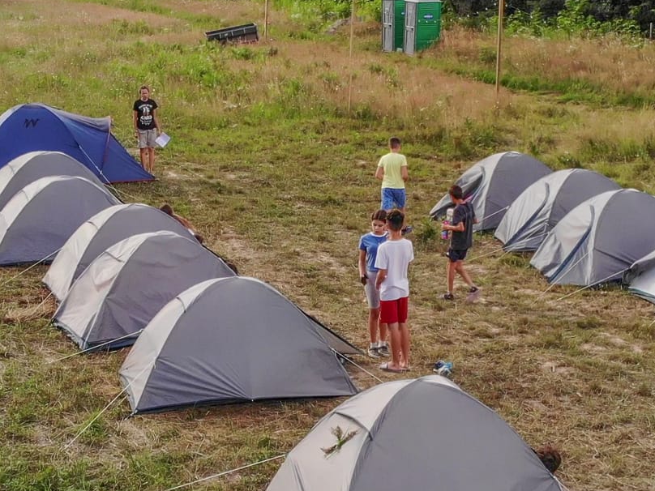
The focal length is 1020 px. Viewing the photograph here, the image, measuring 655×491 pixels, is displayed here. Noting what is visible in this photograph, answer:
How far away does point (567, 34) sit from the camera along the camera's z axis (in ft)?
120

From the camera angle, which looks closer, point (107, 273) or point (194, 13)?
point (107, 273)

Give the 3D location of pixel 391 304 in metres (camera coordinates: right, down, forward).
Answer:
(0.64, 0.59, 10.17)

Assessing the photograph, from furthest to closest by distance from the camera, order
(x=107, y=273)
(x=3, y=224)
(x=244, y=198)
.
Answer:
(x=244, y=198) > (x=3, y=224) > (x=107, y=273)

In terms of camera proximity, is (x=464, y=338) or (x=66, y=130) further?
(x=66, y=130)

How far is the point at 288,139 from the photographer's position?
2183cm

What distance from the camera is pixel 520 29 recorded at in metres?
37.8

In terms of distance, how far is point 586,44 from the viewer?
31.0 m

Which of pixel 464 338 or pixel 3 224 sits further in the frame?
pixel 3 224

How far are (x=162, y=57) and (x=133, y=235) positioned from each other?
19.2 m

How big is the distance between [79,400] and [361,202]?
28.4 feet

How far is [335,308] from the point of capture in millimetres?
12273

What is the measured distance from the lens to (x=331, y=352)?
978 cm

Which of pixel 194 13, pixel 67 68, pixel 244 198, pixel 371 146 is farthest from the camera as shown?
pixel 194 13

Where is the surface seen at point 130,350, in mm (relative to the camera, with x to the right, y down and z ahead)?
(-1915, 1020, 9922)

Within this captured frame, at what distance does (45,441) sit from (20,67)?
70.8 feet

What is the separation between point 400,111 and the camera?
23.0m

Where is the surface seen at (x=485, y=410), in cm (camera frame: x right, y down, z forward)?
(115, 120, 741)

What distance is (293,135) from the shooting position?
22.1 meters

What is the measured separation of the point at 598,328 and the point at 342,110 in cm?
1292

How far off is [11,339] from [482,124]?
1359 cm

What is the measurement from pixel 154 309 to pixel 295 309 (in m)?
1.85

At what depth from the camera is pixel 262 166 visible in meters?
19.7
